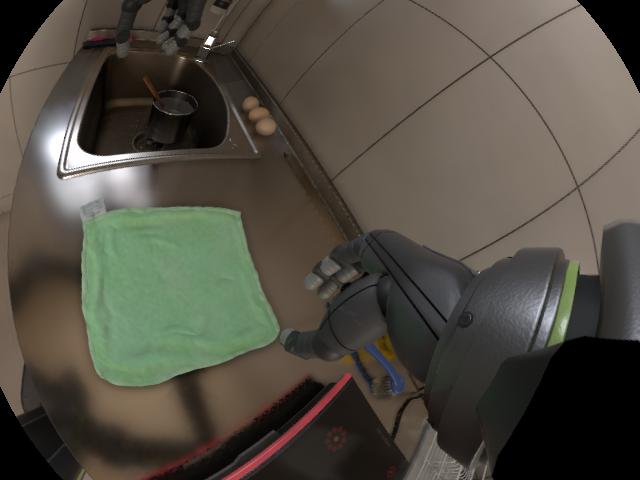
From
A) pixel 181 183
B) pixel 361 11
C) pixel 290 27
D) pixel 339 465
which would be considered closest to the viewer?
pixel 339 465

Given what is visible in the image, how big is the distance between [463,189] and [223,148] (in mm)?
467

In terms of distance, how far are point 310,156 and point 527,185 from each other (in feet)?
1.591

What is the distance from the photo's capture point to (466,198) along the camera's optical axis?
1.077ft

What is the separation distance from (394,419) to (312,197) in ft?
1.750

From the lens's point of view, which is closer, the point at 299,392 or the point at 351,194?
the point at 299,392

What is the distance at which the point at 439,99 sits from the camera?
303 mm

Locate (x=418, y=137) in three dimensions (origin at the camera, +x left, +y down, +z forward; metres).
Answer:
(-0.194, -0.202, 0.353)

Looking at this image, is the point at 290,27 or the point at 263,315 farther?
the point at 290,27

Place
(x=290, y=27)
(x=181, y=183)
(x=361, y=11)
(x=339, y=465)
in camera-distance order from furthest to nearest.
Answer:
(x=290, y=27) → (x=361, y=11) → (x=181, y=183) → (x=339, y=465)

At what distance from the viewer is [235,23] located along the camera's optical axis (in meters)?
0.465

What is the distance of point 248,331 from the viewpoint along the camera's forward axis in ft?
0.791

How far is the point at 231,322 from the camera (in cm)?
23.3

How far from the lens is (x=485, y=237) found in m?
0.320

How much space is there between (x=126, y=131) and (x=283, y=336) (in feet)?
2.326

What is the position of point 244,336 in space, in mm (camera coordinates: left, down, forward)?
(93, 119, 232)

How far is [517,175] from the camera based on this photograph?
0.832ft

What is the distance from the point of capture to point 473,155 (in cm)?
29.9

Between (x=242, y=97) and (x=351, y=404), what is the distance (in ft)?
2.442

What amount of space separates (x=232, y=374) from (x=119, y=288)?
16.5 cm

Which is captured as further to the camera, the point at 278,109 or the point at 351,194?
the point at 278,109

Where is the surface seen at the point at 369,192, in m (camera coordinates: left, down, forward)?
(-0.108, -0.104, 0.448)

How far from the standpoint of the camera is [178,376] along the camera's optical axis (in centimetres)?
16.0
